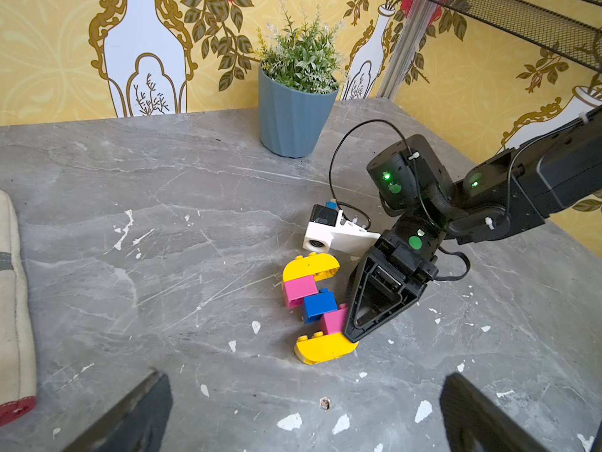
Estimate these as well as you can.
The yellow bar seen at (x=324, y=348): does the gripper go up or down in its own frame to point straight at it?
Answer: Down
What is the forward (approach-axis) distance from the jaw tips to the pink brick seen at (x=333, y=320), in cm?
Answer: Approx. 14.6 cm
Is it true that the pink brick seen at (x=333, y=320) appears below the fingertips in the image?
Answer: No
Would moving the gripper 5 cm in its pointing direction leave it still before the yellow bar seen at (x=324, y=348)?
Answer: Yes
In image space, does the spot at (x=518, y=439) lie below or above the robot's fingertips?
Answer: Below
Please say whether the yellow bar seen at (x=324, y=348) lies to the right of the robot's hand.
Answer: Yes
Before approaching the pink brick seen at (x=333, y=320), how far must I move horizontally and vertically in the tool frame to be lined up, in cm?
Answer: 3.2 cm right and 11.1 cm down
